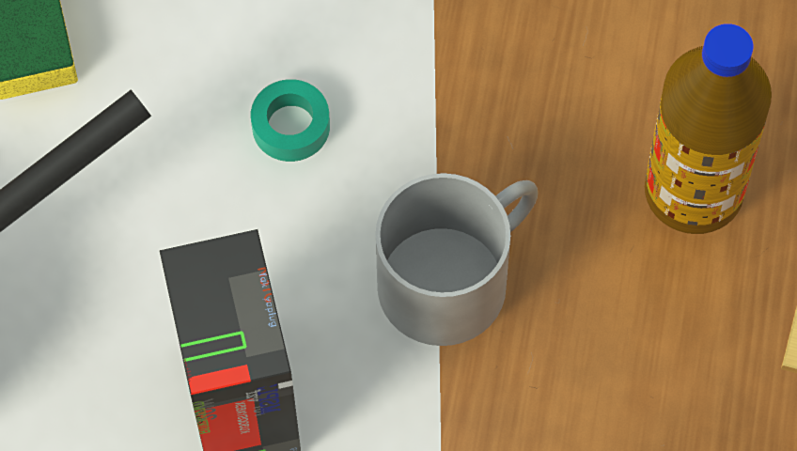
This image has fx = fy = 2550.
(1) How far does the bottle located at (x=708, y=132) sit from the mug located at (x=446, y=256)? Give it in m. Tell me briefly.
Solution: Around 0.22 meters.
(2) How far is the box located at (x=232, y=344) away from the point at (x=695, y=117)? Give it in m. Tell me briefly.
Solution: Looks like 0.32 meters.
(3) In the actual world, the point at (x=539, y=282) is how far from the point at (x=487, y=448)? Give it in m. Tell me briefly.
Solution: Looks like 0.12 meters.
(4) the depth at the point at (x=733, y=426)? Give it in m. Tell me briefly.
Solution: The point at (x=733, y=426) sits about 1.68 meters away.
